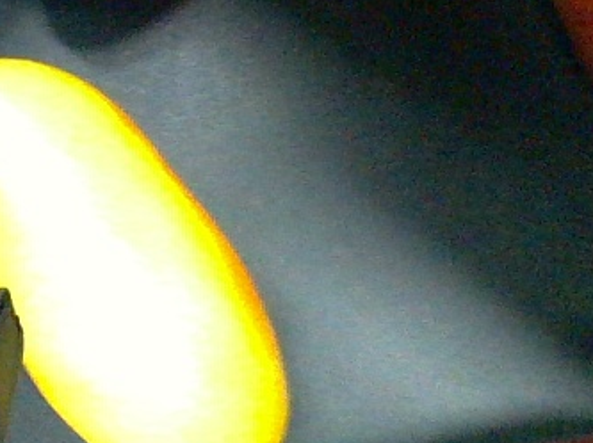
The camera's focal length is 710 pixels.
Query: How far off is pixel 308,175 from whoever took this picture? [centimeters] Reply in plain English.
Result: In camera coordinates, pixel 308,175 has a depth of 22.4 cm.
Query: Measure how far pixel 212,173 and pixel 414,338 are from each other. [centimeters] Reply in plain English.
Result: Going straight from pixel 212,173 to pixel 414,338 covers 7.9 cm.
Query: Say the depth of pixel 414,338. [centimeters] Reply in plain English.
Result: Measured from the camera, pixel 414,338 is 21.9 cm away.
